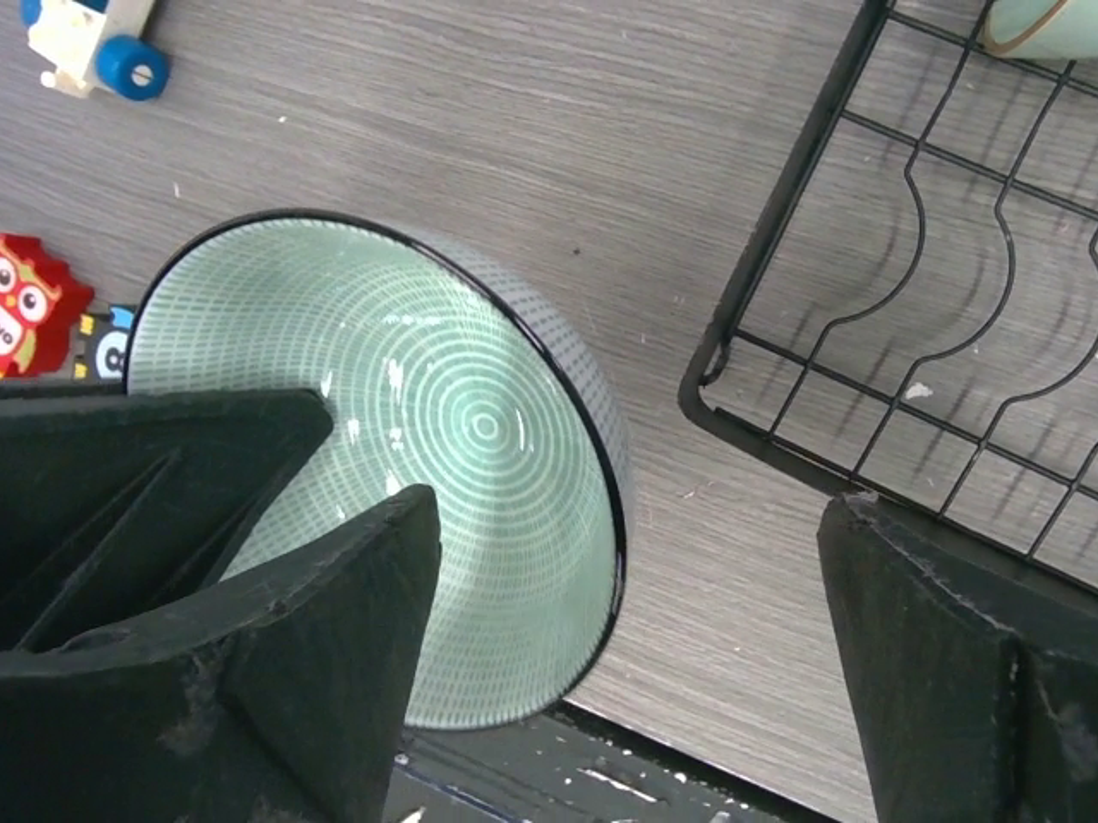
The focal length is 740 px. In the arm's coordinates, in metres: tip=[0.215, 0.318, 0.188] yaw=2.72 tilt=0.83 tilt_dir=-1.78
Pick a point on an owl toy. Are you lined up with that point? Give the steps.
Owl toy: at (23, 304)
Spot straight below the gripper: (627, 510)
Error right in the image ≈ -0.355 m
Error up in the image ≈ 0.063 m
Image right, in the arm's axes = (cos(yaw), sin(yaw)) = (cos(2.72), sin(2.72)) = (-0.912, 0.409)
Image up, in the arm's axes = (-sin(yaw), cos(yaw)) = (-0.409, -0.912)
Move = error right × image right + error up × image up = -0.355 × (-0.912, 0.409) + 0.063 × (-0.409, -0.912) = (0.298, -0.203) m
New position = tip + move = (0.215, 0.318) + (0.298, -0.203) = (0.513, 0.115) m
Length of the move = √(0.298² + (-0.203)²) = 0.361 m
Lined up (within 0.02 m)? 0.361 ≥ 0.02, so no
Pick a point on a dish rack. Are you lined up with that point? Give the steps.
Dish rack: at (1043, 335)
Spot straight below the gripper: (627, 510)
Error right in the image ≈ 0.122 m
Error up in the image ≈ 0.041 m
Image right, in the arm's axes = (cos(yaw), sin(yaw)) = (cos(2.72), sin(2.72)) = (-0.912, 0.409)
Image up, in the arm's axes = (-sin(yaw), cos(yaw)) = (-0.409, -0.912)
Move = error right × image right + error up × image up = 0.122 × (-0.912, 0.409) + 0.041 × (-0.409, -0.912) = (-0.128, 0.013) m
New position = tip + move = (0.215, 0.318) + (-0.128, 0.013) = (0.087, 0.331) m
Length of the move = √((-0.128)² + 0.013²) = 0.129 m
Lined up (within 0.02 m)? 0.129 ≥ 0.02, so no
